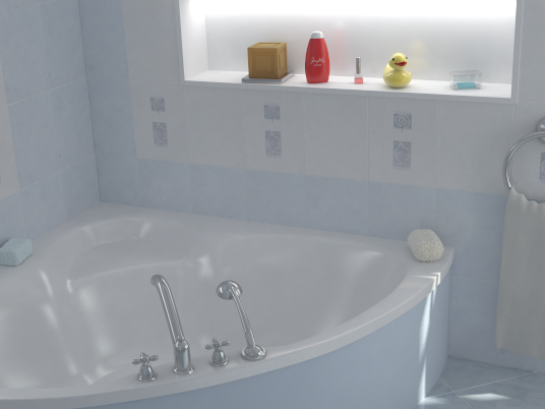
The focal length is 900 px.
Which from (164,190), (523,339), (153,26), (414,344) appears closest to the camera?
(414,344)

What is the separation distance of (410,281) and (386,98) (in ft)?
2.16

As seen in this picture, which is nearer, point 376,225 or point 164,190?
point 376,225

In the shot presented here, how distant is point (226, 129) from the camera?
139 inches

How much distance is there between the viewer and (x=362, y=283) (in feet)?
11.0

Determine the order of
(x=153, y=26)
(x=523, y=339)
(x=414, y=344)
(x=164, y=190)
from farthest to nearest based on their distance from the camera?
(x=164, y=190), (x=153, y=26), (x=523, y=339), (x=414, y=344)

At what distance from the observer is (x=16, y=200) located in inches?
134

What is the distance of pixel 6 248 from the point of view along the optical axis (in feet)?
10.8

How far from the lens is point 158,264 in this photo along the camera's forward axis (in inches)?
137

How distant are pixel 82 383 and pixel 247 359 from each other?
0.95 metres

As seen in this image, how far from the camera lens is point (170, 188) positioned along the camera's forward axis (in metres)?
3.74

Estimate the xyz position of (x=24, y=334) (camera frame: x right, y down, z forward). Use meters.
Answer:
(-0.89, 0.46, 3.18)

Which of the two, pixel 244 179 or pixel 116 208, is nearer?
pixel 244 179

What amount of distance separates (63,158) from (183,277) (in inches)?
27.9

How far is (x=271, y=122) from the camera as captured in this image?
135 inches

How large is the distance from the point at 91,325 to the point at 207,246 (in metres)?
0.54

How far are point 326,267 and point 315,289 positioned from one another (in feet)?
0.32

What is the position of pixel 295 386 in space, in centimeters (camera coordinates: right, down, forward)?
(7, 54, 266)

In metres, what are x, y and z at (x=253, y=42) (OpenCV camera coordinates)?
(-0.08, -0.64, 3.57)

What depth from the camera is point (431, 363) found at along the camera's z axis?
10.5ft

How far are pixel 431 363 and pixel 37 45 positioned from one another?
1881mm

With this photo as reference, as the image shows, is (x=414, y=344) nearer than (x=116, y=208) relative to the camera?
Yes

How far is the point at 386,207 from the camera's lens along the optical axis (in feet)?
11.0
